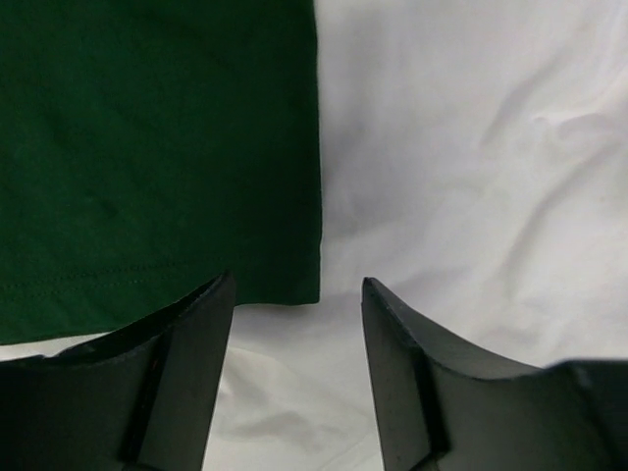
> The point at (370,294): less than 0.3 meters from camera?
Yes.
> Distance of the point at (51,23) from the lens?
0.146 meters.
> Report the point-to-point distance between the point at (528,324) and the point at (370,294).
0.173 meters.
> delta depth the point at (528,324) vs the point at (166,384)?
0.167 meters.
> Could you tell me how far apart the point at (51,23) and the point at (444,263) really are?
0.215 meters.
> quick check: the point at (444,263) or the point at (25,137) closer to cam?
The point at (25,137).
